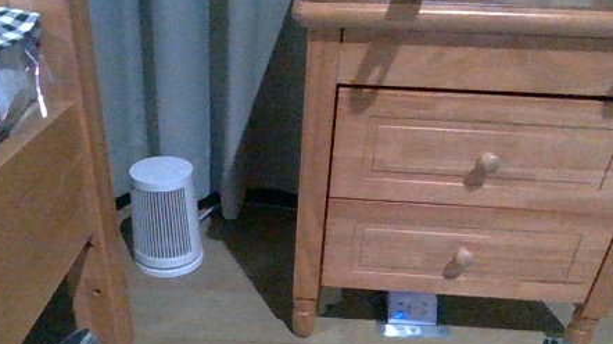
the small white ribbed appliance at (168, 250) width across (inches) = 4.5
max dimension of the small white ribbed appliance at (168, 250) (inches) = 8.6
